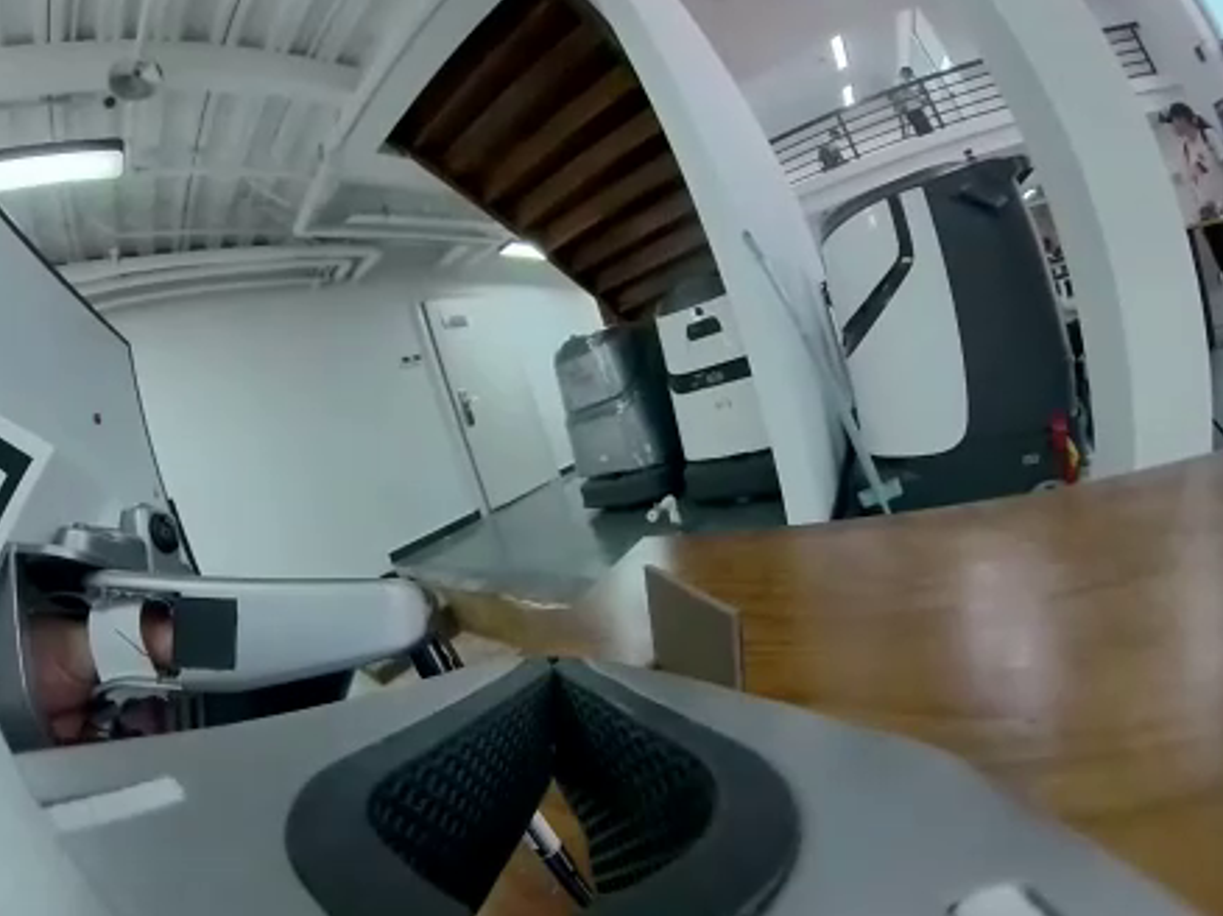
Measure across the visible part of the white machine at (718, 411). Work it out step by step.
True size ≈ 101.3 cm
Edges: (695, 279), (734, 499)
Apparent size = √((734 − 695)² + (499 − 279)²) = 223 px
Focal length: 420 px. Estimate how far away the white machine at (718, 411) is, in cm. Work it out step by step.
Distance = focal length × true size / apparent size = 420 × 101.3 / 223 = 190.8 cm
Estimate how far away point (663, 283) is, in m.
2.87
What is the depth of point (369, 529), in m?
2.91
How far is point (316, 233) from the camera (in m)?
2.24
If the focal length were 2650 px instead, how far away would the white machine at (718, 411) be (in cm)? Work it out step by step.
Distance = focal length × true size / apparent size = 2650 × 101.3 / 223 = 1203.8 cm
